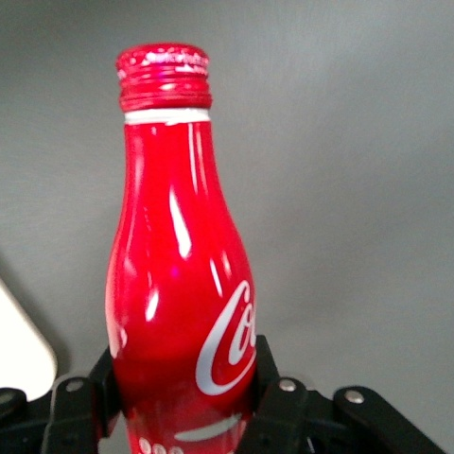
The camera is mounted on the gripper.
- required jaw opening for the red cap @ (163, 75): 1.8 cm
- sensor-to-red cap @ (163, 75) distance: 9.7 cm
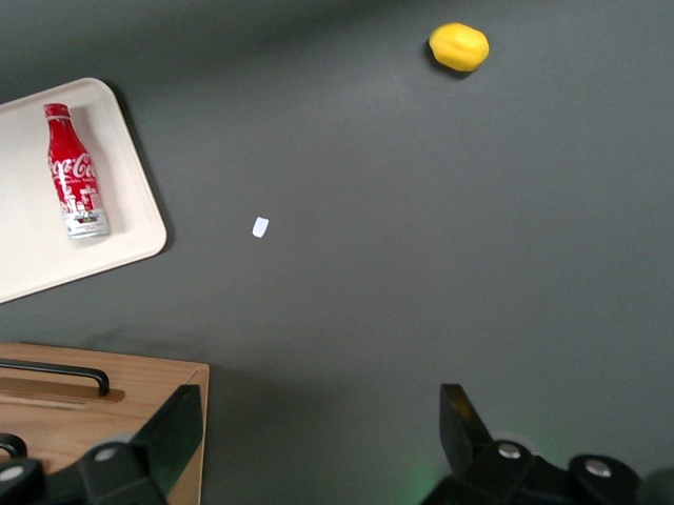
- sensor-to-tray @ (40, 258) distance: 62.4 cm
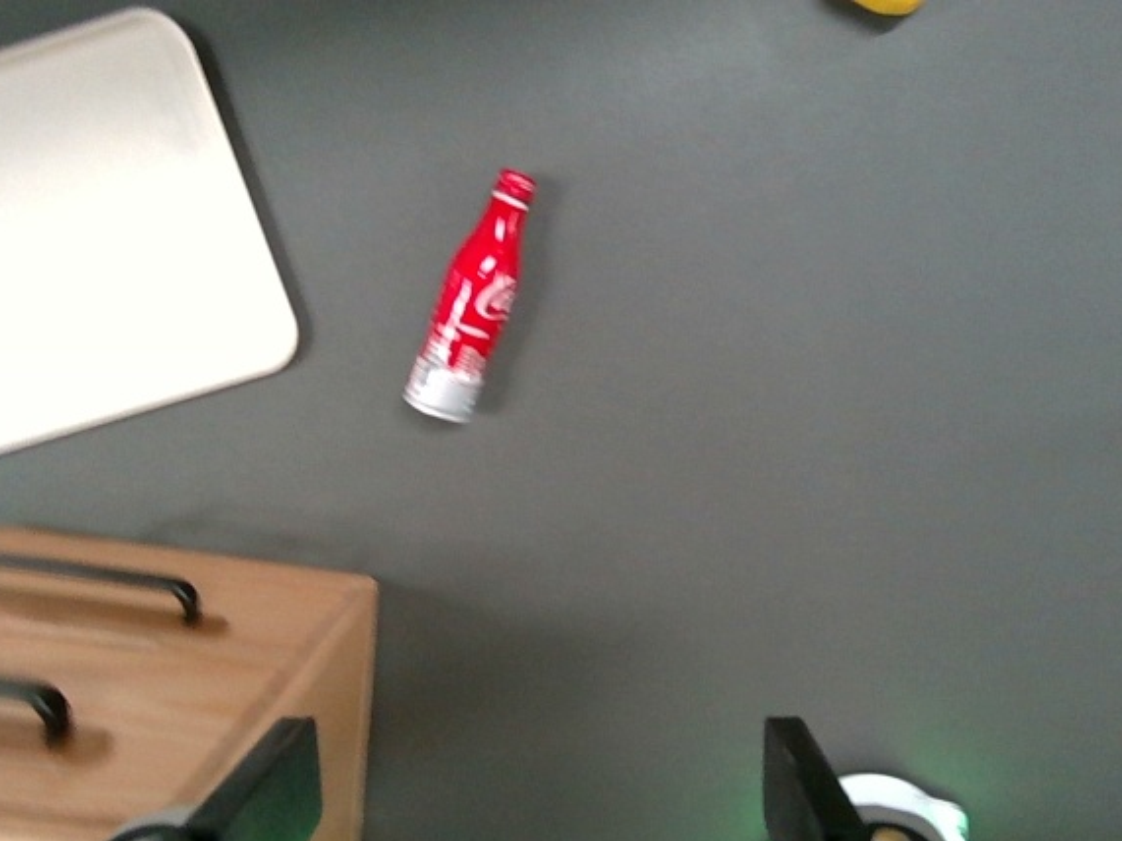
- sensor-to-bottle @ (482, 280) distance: 54.9 cm
